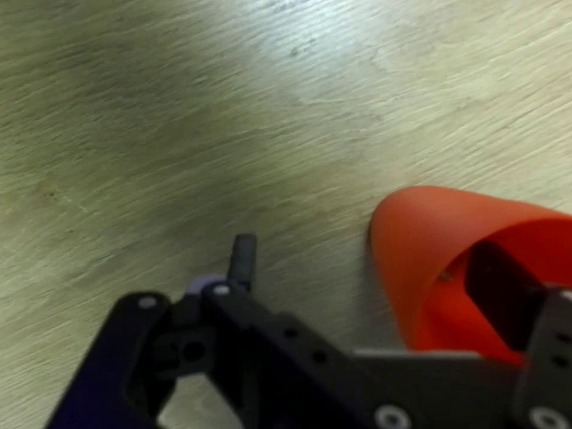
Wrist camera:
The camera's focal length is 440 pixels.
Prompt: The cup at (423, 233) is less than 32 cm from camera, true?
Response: Yes.

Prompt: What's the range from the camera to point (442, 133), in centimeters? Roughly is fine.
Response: Approx. 27 cm.

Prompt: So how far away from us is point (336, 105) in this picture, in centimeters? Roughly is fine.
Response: Approx. 26 cm.

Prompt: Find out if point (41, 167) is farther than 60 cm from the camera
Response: No.

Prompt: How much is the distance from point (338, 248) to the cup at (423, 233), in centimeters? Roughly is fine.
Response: Approx. 9 cm.

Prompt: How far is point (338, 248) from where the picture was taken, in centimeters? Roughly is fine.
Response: Approx. 28 cm.

